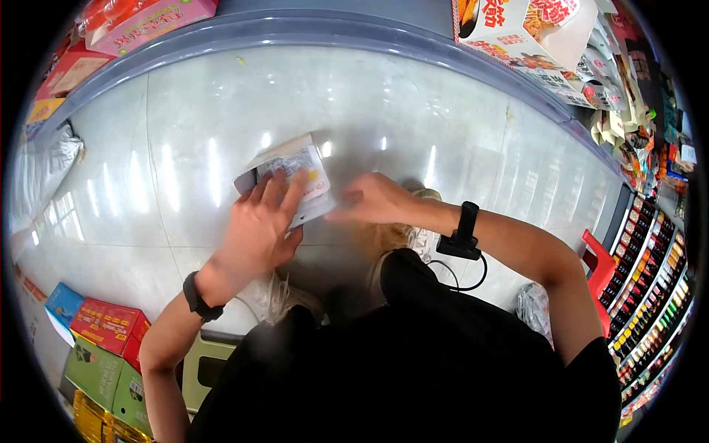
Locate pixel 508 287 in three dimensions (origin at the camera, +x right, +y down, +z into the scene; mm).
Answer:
(644, 275, 785)

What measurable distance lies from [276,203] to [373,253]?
15.9 cm

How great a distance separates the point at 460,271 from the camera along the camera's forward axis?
0.626 m

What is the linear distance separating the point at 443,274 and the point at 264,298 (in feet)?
1.575

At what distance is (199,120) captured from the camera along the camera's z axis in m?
0.305

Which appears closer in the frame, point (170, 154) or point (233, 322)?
point (170, 154)

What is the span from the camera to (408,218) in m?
0.288

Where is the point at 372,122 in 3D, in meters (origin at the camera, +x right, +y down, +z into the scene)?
(0.028, -0.179, 0.382)

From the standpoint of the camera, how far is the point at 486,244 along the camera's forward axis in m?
0.254

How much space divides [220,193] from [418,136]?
0.400m

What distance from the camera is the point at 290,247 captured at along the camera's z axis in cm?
28.7

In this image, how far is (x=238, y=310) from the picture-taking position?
0.540 metres

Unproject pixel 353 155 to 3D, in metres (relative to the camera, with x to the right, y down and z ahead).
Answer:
(-0.007, -0.121, 0.399)

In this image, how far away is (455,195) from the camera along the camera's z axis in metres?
0.488

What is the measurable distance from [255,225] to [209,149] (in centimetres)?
22.8

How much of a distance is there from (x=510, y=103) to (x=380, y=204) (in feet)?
1.508

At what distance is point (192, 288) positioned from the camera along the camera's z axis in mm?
211

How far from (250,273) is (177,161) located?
0.292 m

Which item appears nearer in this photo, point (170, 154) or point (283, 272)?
point (170, 154)

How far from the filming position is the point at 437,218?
27.1cm
